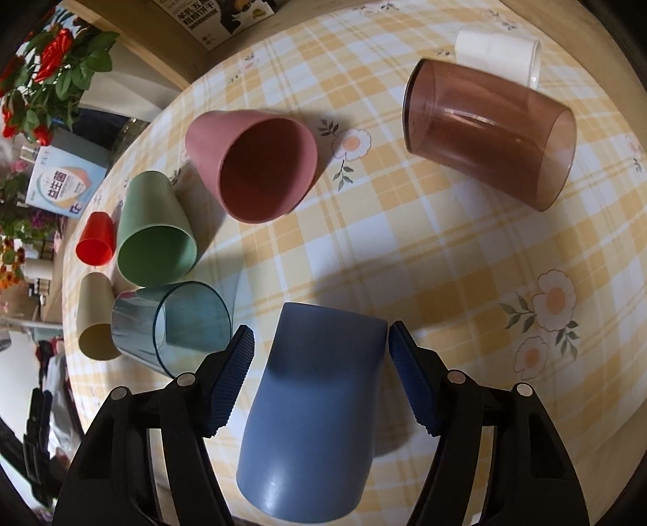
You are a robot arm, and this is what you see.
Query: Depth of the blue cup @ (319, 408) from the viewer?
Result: 8.3 centimetres
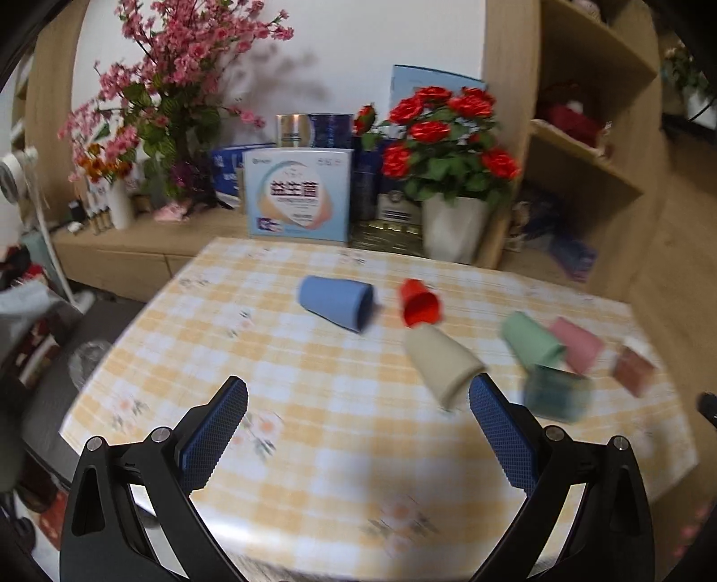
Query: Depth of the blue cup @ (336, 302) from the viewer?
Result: 38.1 centimetres
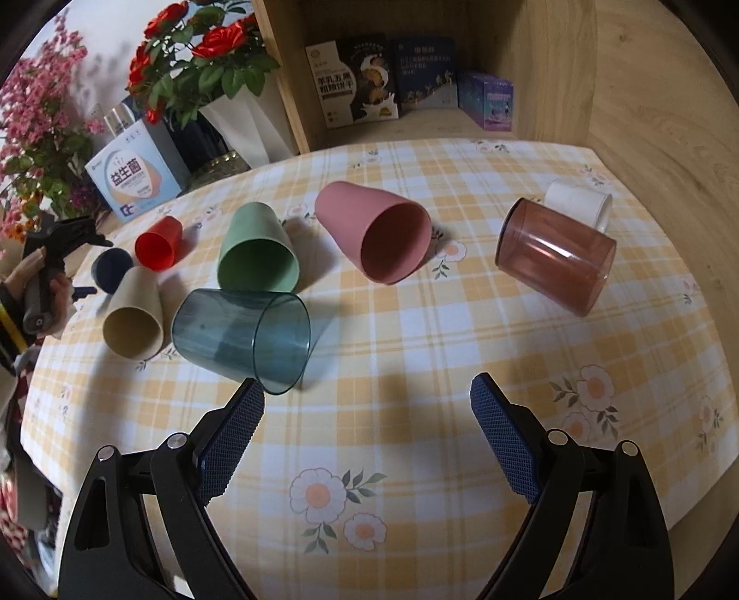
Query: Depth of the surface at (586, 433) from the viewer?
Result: 14.0 centimetres
